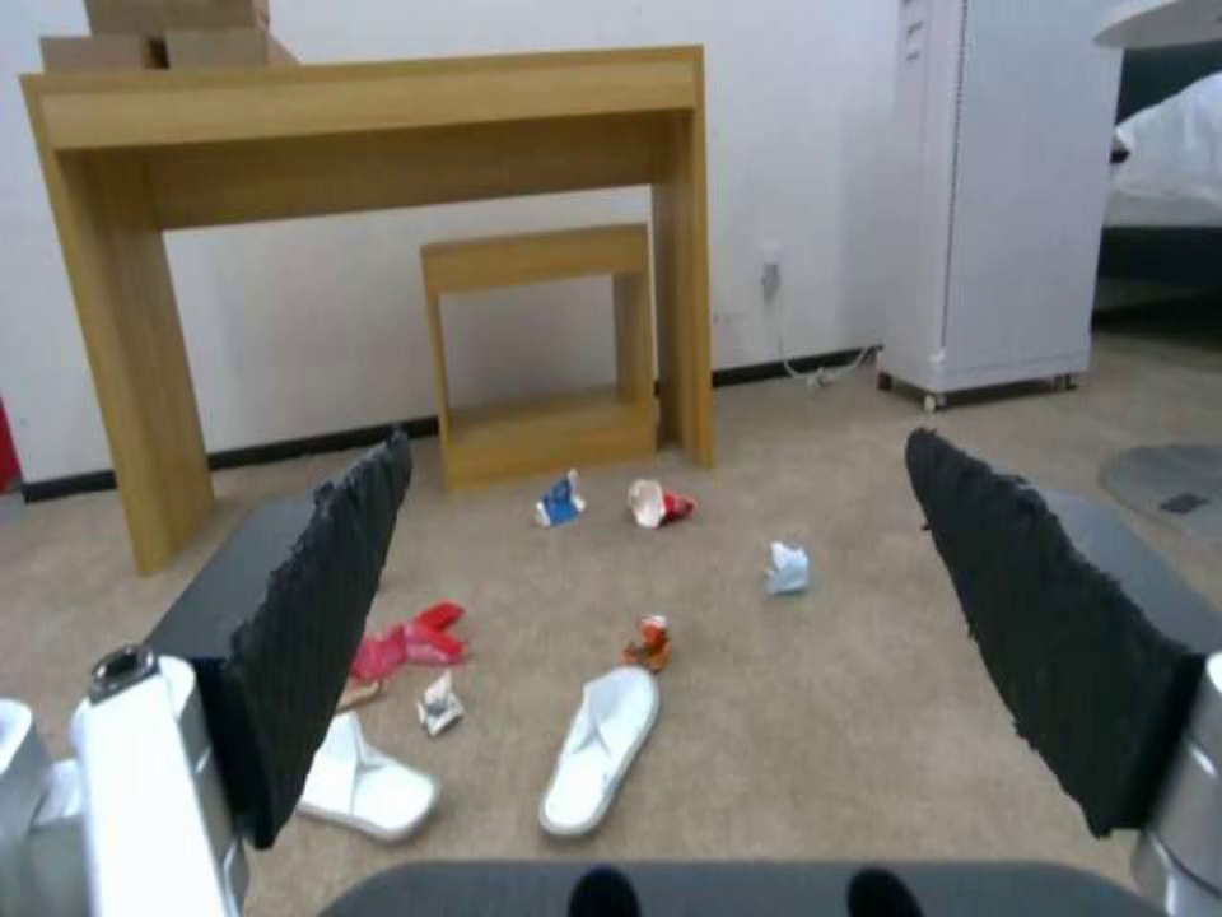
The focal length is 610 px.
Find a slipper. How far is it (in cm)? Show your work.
Position in the image: (602, 750)
Endpoints: (569, 836), (634, 666)
Span in pixels = √((634 - 569)² + (836 - 666)²) = 182 px
True span ≈ 23.4 cm
Depth = focal length · true span / span in pixels = 610 · 23.4 / 182 = 78.4 cm
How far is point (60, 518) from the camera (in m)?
1.675
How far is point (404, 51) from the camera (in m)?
1.830
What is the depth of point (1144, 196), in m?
2.187
